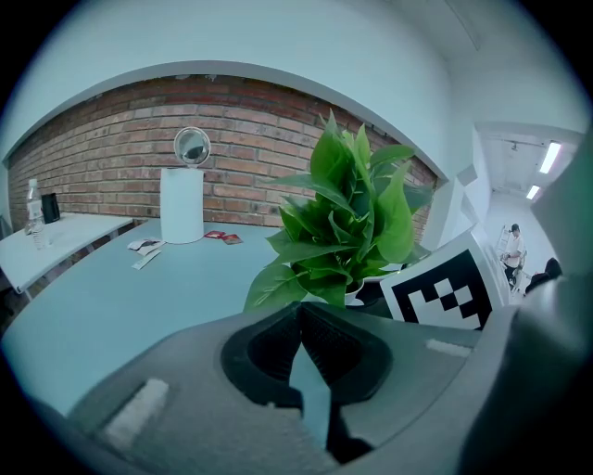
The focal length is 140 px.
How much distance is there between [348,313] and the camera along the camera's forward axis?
0.084 metres

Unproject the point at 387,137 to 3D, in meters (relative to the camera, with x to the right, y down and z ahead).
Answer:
(0.572, -0.623, 0.694)

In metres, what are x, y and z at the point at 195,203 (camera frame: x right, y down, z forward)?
(-0.299, -0.092, 0.348)

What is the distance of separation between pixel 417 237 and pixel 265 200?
4.682ft

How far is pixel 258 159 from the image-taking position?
551 millimetres

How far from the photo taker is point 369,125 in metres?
0.631

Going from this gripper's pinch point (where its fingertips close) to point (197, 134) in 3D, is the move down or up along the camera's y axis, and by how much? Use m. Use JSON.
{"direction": "up", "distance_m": 0.372}

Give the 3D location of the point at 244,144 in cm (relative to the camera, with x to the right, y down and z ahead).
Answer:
(-22.8, -38.6, 51.0)

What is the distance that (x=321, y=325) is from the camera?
0.262 feet

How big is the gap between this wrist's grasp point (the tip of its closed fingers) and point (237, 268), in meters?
0.242

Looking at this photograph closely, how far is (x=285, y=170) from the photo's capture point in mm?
602

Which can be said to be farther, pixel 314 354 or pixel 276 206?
pixel 276 206

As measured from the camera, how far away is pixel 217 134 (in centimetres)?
46.1

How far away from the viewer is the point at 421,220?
1068 millimetres

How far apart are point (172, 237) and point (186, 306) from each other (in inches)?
10.29

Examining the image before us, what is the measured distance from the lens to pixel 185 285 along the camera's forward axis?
0.692 ft

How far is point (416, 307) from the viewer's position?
6.4 cm

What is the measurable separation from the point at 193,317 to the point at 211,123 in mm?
680

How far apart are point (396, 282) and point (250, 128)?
69.2cm

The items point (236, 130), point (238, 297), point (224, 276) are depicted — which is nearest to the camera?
point (238, 297)

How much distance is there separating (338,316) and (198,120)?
767mm

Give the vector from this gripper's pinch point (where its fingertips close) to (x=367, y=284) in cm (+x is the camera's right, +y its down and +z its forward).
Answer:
(9.5, 1.9, 7.9)

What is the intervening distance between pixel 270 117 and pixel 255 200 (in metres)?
0.381

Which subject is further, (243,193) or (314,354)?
(243,193)

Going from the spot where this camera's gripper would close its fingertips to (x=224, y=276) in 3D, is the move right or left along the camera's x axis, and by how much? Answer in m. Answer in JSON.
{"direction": "left", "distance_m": 0.161}

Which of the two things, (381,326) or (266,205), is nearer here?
(381,326)

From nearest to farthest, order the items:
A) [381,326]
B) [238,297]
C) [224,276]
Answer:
[381,326], [238,297], [224,276]
